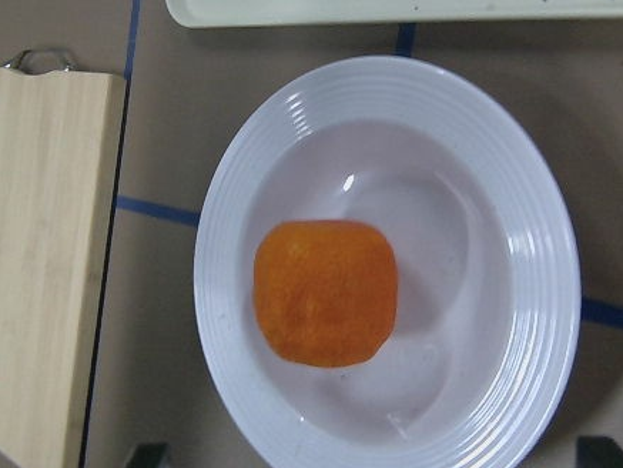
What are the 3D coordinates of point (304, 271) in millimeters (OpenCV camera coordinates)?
(-3, 17, 292)

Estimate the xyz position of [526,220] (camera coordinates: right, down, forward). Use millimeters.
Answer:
(87, -6, 268)

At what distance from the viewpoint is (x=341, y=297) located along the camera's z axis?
291 mm

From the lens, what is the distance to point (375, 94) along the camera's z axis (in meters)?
0.317

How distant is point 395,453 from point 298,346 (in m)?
0.072

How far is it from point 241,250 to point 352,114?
105mm

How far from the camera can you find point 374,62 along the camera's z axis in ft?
1.034

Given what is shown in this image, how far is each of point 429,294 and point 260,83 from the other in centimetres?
17.3

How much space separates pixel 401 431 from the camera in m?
0.320

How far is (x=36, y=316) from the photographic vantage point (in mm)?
543

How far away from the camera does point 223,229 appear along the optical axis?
15.12 inches

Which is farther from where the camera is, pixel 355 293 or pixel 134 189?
pixel 134 189

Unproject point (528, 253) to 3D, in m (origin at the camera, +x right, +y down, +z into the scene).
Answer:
(0.088, 0.008, 0.269)

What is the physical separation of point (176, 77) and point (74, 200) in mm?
131

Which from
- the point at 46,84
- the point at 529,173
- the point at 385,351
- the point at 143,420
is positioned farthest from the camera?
the point at 46,84

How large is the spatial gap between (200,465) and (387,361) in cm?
17.1

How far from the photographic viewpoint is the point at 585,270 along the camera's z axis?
0.936 ft

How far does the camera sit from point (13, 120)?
1.872ft

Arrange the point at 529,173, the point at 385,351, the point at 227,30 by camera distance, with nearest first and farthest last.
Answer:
the point at 529,173, the point at 385,351, the point at 227,30

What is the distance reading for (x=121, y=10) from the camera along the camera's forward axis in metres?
0.502

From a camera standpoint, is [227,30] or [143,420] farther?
[143,420]

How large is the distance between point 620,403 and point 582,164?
0.333 feet

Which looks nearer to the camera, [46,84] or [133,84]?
[133,84]
